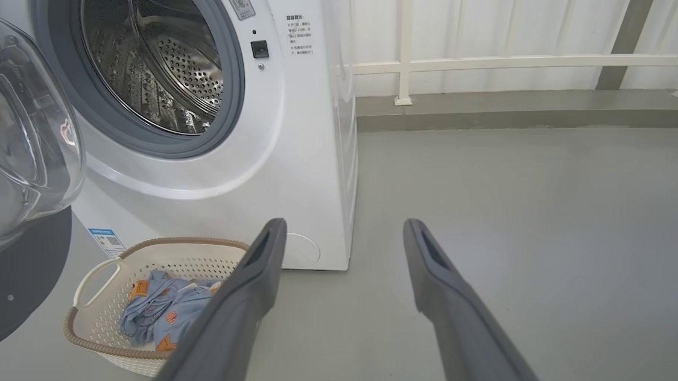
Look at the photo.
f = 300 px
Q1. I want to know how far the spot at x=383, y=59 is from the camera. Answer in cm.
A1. 110.8cm

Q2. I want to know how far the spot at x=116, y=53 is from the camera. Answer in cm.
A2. 50.3cm

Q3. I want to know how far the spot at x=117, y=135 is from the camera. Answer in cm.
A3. 47.8cm

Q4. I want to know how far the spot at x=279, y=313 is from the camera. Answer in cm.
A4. 54.5cm

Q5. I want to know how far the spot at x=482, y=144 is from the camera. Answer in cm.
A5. 99.7cm

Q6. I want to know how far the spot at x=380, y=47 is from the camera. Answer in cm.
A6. 107.9cm

